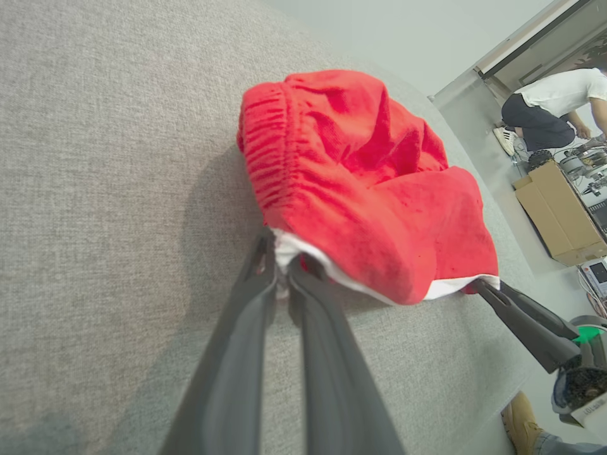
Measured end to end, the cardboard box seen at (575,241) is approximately 0.70 metres.
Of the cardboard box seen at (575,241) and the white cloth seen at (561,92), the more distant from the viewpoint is the white cloth.
